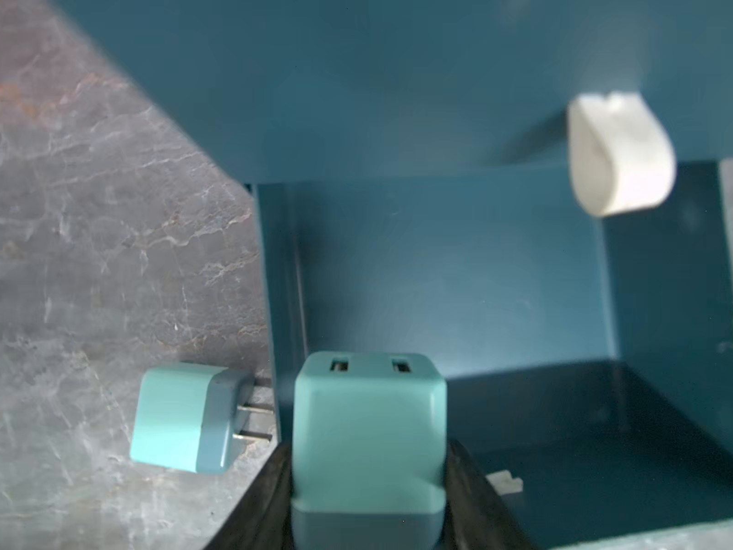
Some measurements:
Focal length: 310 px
The picture puts the spot at x=47, y=132 at a depth of 17 cm.
The picture puts the spot at x=131, y=105 at a depth of 17 cm.
The picture puts the spot at x=585, y=467 at a depth of 15 cm.
The picture puts the spot at x=179, y=381 at a depth of 14 cm.
The picture puts the spot at x=637, y=306 at a depth of 16 cm.
The picture puts the spot at x=140, y=375 at a depth of 16 cm.
Along the camera's viewing axis, the spot at x=461, y=509 is 7 cm out.
The 3D distance between the spot at x=140, y=375 and the spot at x=585, y=467 comes to 23 cm.
